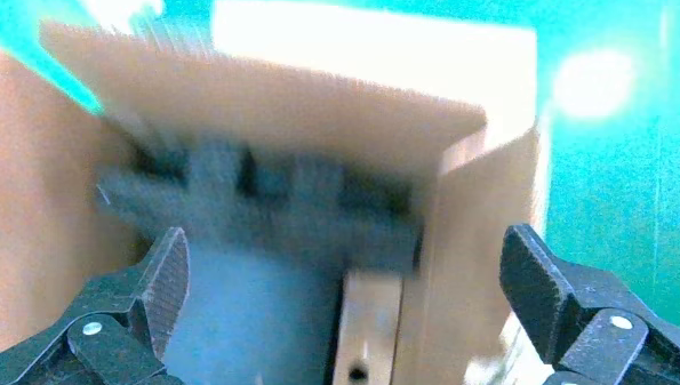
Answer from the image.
Along the camera's viewing axis, pixel <638, 234> is 41.6 cm out.
The camera is separated from pixel <668, 143> by 42.2 cm.
Measured in 3D, the distance from pixel <404, 7> to pixel <638, 234> is 26.5 cm.
The distance from the camera to pixel <624, 150> is 41.8 cm.
